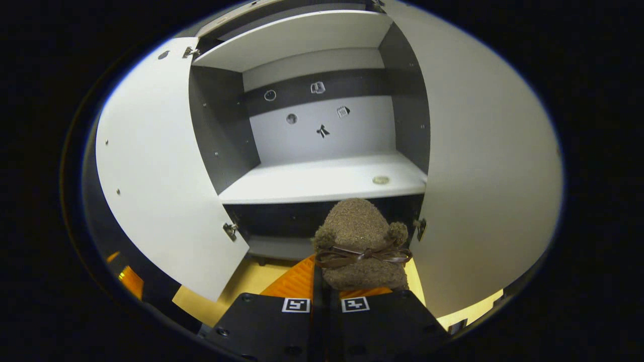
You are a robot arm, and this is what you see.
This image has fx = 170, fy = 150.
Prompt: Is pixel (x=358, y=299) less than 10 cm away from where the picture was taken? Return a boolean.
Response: True

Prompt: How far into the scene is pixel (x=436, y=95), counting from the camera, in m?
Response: Somewhere near 0.153 m.

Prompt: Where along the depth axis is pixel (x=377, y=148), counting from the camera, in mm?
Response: Roughly 512 mm.

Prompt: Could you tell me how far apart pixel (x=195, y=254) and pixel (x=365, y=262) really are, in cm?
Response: Roughly 34.1 cm in a straight line.

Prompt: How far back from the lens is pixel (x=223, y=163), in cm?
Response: Roughly 38.4 cm.

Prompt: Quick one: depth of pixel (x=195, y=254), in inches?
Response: I'd estimate 9.0 in.

